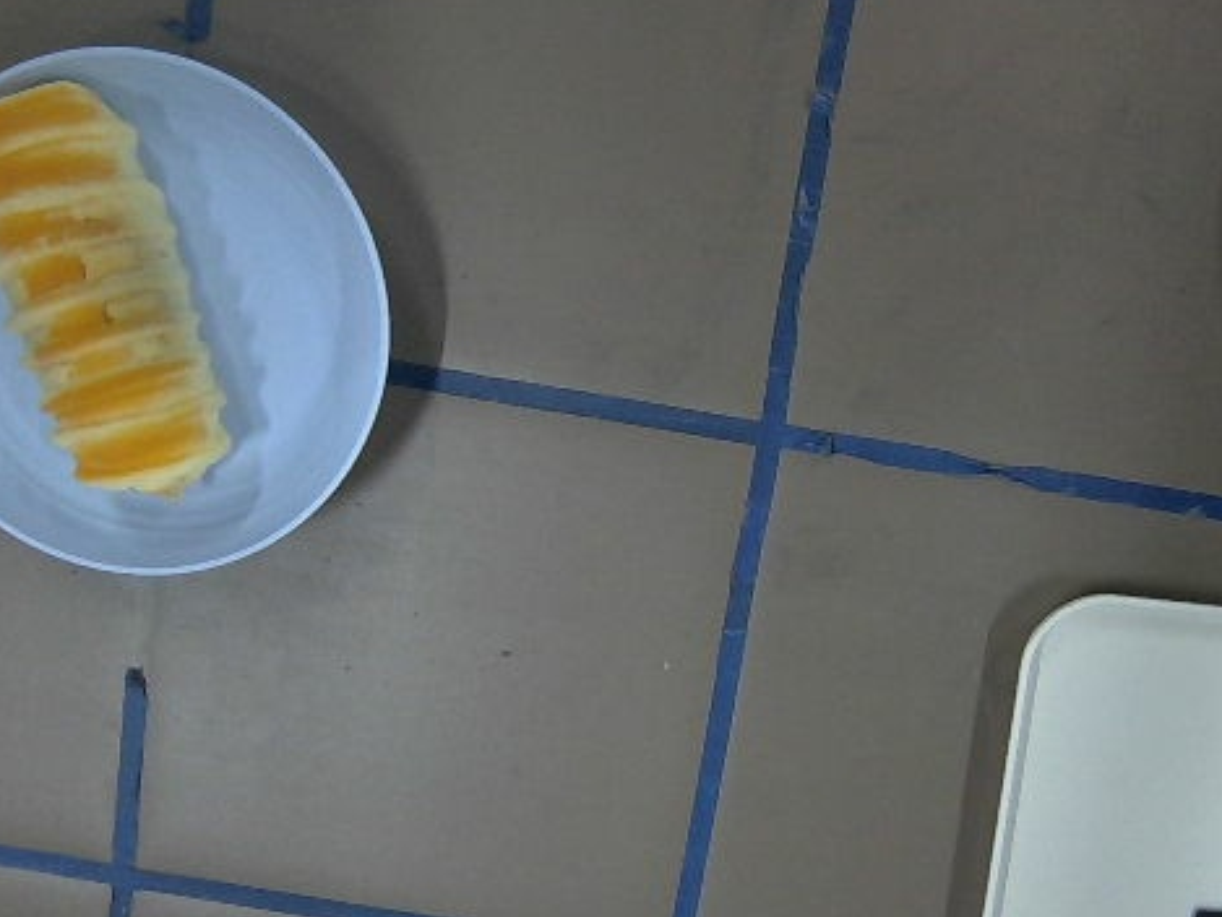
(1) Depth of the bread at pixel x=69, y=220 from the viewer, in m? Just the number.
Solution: 0.440
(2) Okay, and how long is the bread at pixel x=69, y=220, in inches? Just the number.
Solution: 6.1
